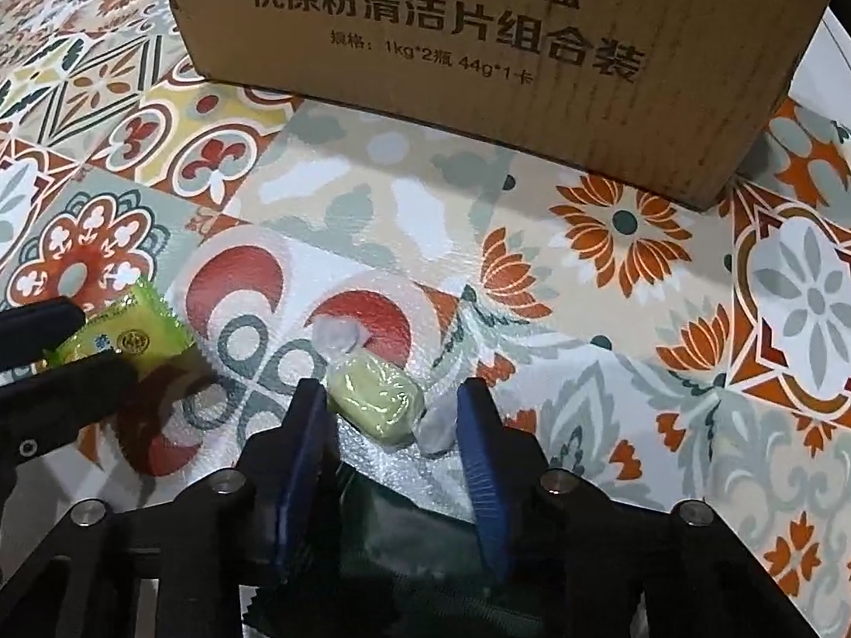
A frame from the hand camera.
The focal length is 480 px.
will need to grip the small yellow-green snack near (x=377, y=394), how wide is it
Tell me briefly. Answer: Somewhere near 19 mm.
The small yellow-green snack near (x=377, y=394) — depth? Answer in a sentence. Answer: The small yellow-green snack near (x=377, y=394) sits about 119 mm away.
